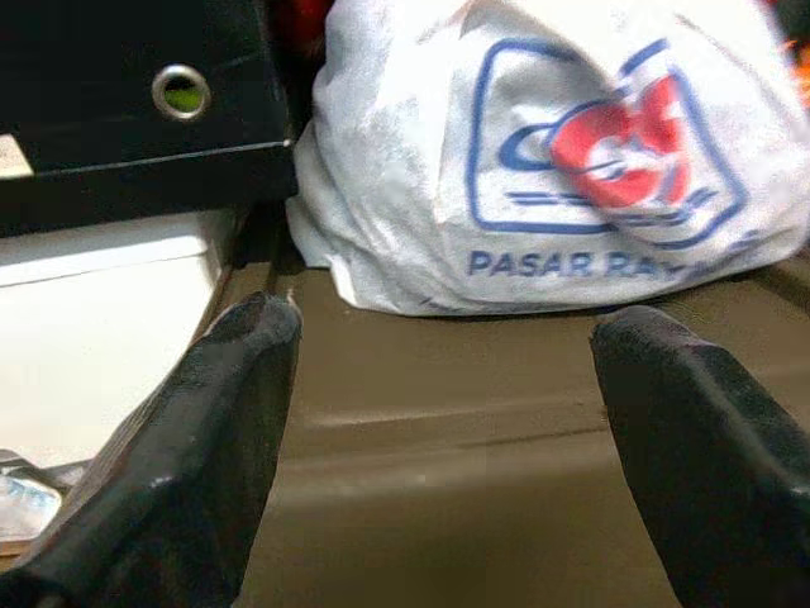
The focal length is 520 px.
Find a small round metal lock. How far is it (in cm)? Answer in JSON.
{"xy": [175, 72], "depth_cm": 24.8}
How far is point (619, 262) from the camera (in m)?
0.285
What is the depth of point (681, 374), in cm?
7.2
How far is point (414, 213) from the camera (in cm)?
27.3
